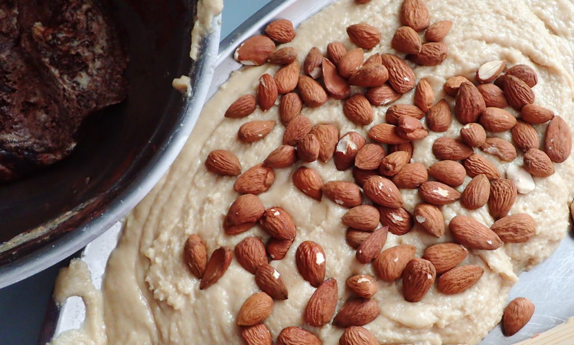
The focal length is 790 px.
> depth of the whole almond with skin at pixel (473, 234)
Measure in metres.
0.36 metres
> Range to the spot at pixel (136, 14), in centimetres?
35 centimetres
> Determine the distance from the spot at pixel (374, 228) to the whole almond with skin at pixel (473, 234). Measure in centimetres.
4 centimetres
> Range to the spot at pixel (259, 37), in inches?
15 inches
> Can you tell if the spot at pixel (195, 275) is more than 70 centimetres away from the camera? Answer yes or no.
no
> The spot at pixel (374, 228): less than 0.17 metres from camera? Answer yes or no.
no
